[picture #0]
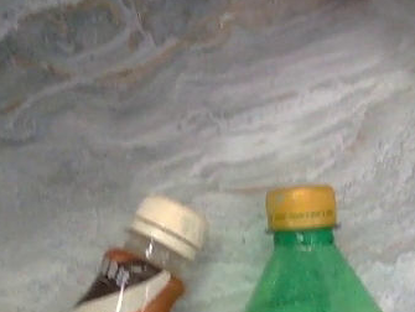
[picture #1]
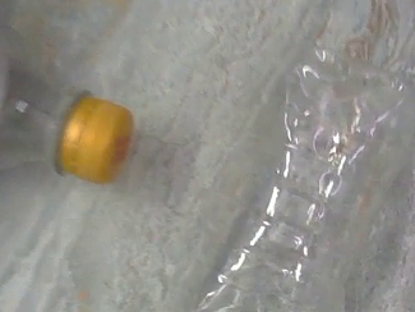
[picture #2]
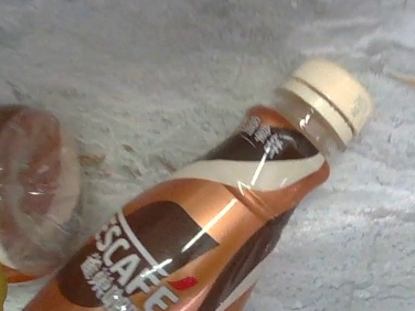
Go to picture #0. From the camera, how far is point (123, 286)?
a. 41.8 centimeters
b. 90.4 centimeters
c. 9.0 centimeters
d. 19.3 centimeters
d. 19.3 centimeters
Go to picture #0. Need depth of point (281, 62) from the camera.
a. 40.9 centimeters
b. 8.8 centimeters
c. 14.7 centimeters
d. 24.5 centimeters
d. 24.5 centimeters
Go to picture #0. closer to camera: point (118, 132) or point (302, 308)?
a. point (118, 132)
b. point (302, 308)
b. point (302, 308)
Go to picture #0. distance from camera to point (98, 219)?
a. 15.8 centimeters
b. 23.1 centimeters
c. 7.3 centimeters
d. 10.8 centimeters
b. 23.1 centimeters
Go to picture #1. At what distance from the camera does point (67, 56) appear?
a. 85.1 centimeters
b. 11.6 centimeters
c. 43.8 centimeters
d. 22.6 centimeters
d. 22.6 centimeters
